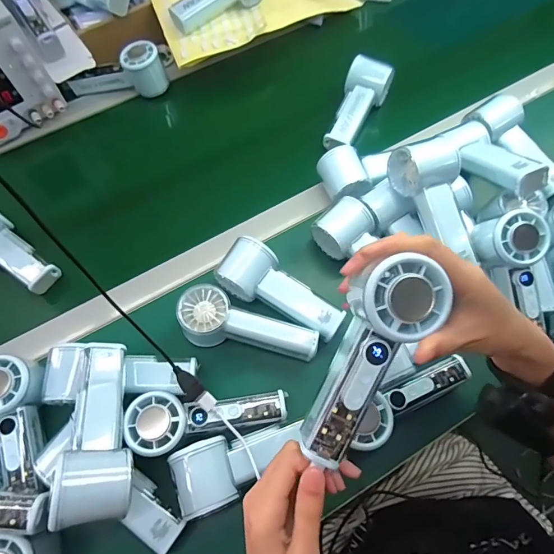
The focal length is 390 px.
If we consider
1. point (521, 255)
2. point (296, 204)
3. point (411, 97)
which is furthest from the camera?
point (411, 97)

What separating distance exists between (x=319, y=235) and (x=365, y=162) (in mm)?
134

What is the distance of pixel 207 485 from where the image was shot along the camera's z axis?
1.185 feet

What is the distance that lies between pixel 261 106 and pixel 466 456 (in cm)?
74.7

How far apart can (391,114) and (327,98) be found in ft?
1.097

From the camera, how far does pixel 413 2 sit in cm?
87.7

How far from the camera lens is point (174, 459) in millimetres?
368

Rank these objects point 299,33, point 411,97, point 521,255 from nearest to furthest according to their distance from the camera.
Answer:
1. point 521,255
2. point 299,33
3. point 411,97

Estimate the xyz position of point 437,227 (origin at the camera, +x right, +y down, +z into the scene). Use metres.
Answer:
(0.176, -0.054, 0.432)

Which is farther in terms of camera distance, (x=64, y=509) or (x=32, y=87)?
(x=32, y=87)

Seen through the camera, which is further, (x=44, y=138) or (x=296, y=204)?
(x=44, y=138)

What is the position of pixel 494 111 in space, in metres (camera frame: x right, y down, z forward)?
(0.296, -0.226, 0.537)

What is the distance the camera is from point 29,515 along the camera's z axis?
0.327 metres

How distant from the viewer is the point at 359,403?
0.261m

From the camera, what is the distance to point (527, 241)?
39.5 cm

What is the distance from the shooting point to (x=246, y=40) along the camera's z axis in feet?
1.918

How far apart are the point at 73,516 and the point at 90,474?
29 mm

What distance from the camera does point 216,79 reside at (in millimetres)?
796

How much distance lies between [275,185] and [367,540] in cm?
71.0

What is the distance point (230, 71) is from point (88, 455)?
0.731 metres

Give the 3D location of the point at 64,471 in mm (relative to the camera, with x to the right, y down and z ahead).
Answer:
(-167, 153, 309)

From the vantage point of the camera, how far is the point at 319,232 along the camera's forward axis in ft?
1.556

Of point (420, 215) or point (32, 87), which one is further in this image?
point (32, 87)
